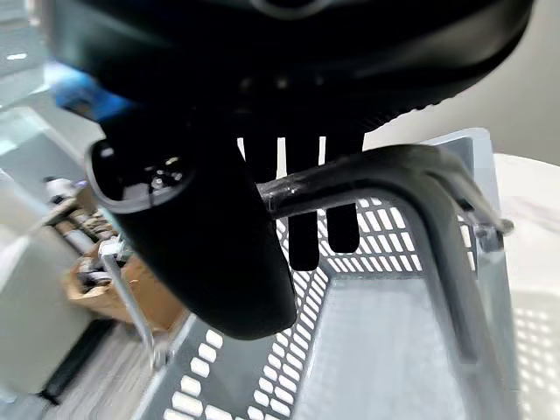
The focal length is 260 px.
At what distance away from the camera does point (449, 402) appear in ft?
0.894

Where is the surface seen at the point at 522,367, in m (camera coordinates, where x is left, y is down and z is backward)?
(-0.247, 0.152, -0.262)

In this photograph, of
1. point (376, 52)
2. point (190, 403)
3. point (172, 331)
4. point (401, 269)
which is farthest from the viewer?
point (172, 331)

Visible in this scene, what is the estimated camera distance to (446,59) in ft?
0.184

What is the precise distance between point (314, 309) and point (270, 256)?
0.352 meters

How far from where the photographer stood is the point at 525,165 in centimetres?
44.4

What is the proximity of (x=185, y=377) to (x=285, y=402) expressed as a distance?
0.475ft

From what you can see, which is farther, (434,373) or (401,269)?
(401,269)

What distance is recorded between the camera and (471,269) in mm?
79

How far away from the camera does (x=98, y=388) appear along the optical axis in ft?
4.702

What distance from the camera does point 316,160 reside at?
105 mm

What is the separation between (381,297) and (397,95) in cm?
38.6

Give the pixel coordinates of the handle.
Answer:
(367, 175)

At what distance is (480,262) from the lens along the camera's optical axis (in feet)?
0.543

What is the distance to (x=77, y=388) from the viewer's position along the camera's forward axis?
5.020 ft

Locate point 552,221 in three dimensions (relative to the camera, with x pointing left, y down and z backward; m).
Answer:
(-0.369, 0.005, -0.350)

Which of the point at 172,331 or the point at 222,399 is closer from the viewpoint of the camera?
the point at 222,399

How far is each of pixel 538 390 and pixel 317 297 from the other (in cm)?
25.1
